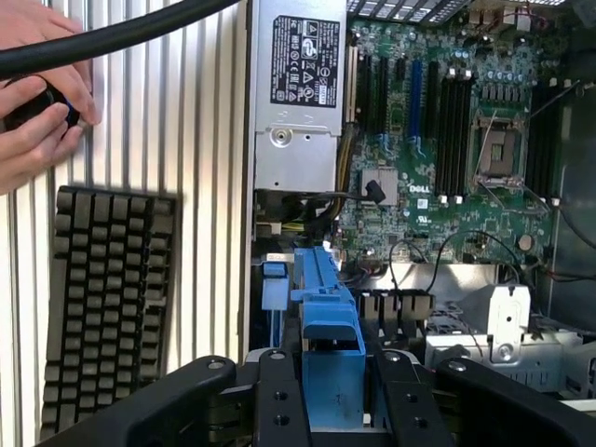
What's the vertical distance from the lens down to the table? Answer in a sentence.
The camera is at 0.450 metres.
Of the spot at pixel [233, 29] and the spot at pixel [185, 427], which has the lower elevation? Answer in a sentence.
The spot at pixel [233, 29] is lower.
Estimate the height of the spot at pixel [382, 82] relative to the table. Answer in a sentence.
It's 0.026 metres up.
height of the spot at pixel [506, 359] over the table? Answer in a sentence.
It's 0.092 metres up.
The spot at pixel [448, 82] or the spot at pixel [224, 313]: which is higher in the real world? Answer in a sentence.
The spot at pixel [448, 82] is higher.
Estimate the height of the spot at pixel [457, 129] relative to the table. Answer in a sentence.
It's 0.018 metres up.
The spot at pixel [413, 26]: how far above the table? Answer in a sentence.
It's 0.017 metres up.
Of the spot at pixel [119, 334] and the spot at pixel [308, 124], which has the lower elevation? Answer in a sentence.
It's the spot at pixel [119, 334].
